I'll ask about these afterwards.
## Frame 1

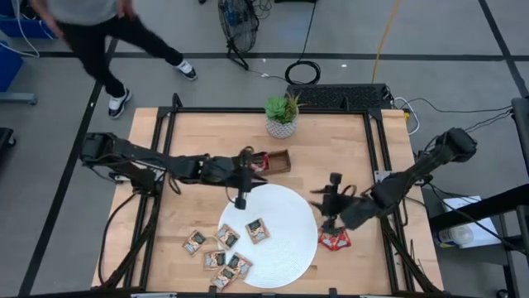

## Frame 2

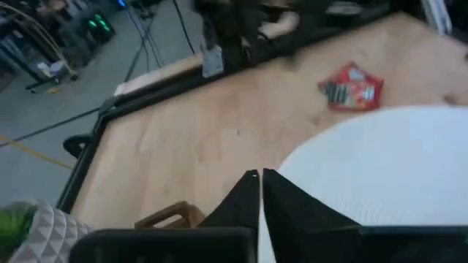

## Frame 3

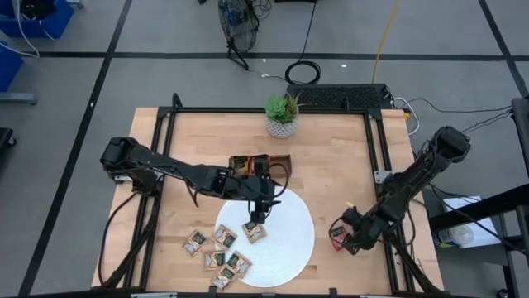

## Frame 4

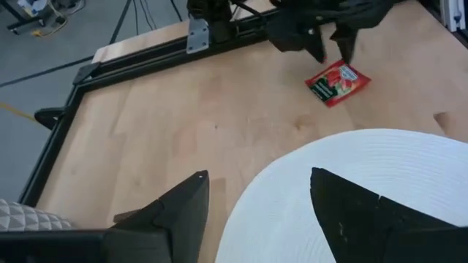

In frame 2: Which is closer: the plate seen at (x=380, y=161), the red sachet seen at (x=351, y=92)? Of the two, the plate seen at (x=380, y=161) and the red sachet seen at (x=351, y=92), the one nearest the camera is the plate.
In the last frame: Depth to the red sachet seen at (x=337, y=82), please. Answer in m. The depth of the red sachet seen at (x=337, y=82) is 0.360 m.
